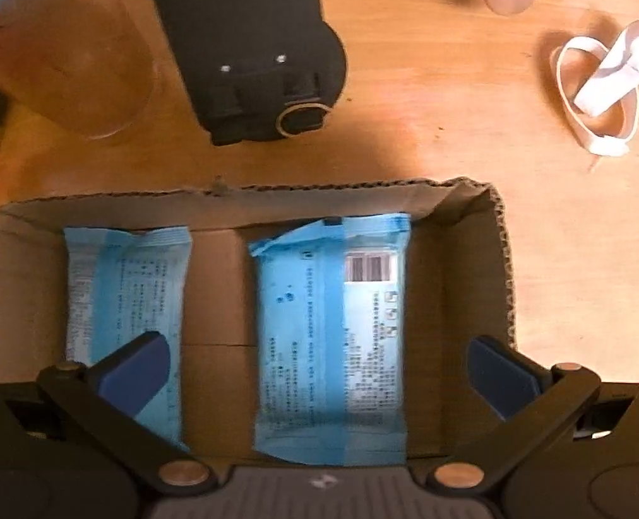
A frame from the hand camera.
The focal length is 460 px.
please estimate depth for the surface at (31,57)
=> In camera coordinates, the surface at (31,57) has a depth of 0.15 m.
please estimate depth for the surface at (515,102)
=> In camera coordinates, the surface at (515,102) has a depth of 0.25 m.
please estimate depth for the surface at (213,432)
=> In camera coordinates, the surface at (213,432) has a depth of 0.24 m.
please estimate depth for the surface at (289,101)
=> In camera coordinates, the surface at (289,101) has a depth of 0.21 m.
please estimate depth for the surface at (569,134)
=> In camera coordinates, the surface at (569,134) has a depth of 0.25 m.
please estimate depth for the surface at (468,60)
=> In camera coordinates, the surface at (468,60) has a depth of 0.26 m.
